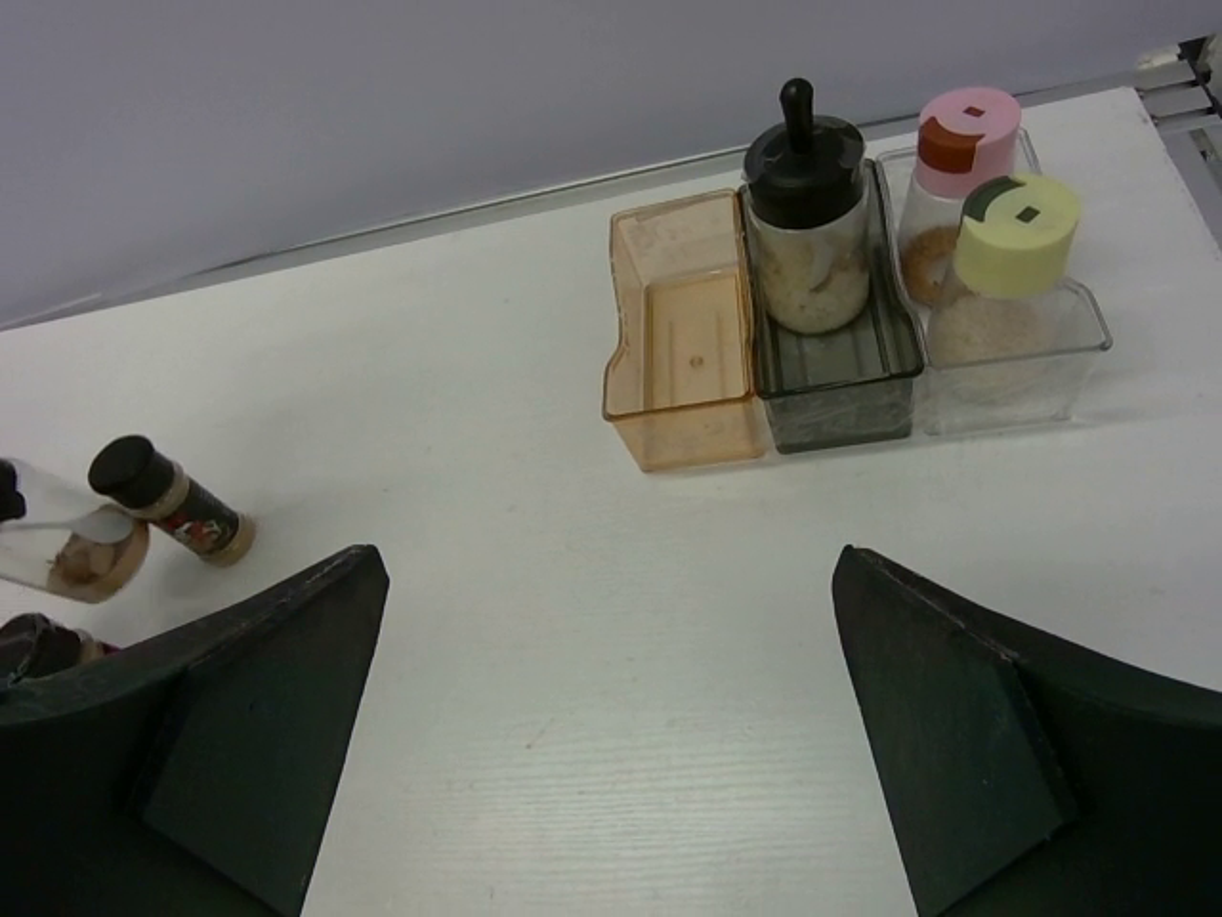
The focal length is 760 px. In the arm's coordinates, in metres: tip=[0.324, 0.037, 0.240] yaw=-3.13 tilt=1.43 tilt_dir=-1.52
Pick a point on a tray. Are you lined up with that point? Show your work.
Tray: pixel (678, 411)
Going straight down, the gripper lands at: (763, 773)
Gap right in the image ~ -0.016 m
Gap up in the image ~ 0.164 m
Image right, in the arm's axes = (cos(yaw), sin(yaw)) = (cos(-3.13), sin(-3.13)) = (-1.000, -0.012)
Image up, in the arm's axes = (-sin(yaw), cos(yaw)) = (0.012, -1.000)
Move = gap right * image right + gap up * image up = -0.016 * (-1.000, -0.012) + 0.164 * (0.012, -1.000) = (0.018, -0.164) m
Target = tip + move = (0.324, 0.037) + (0.018, -0.164) = (0.342, -0.127) m
Length of the move = sqrt(0.018**2 + (-0.164)**2) = 0.165 m
Lined up (within 0.02 m)? 0.165 >= 0.02, so no
